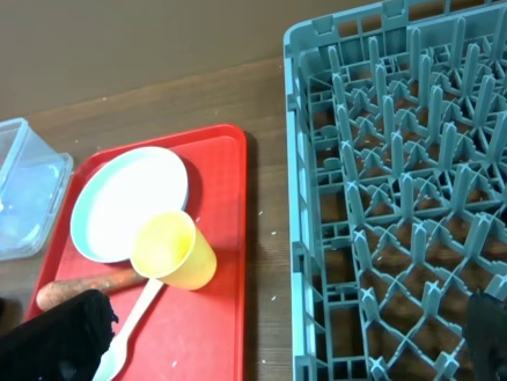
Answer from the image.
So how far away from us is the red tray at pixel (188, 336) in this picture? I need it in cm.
about 42.0cm
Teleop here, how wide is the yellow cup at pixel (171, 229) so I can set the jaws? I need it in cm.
about 9.5cm
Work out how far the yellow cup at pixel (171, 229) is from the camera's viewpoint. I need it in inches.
about 16.4in
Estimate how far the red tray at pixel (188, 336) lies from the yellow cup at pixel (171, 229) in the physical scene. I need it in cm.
about 12.2cm
